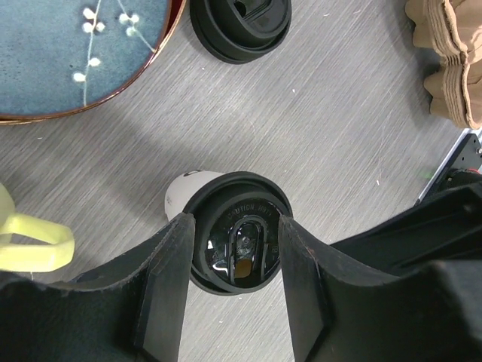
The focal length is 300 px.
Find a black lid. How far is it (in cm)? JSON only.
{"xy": [239, 30], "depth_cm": 24.5}
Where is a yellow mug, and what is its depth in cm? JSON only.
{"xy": [17, 258], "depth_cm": 15.8}
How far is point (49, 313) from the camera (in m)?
0.04
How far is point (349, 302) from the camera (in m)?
0.05
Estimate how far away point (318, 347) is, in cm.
7.6
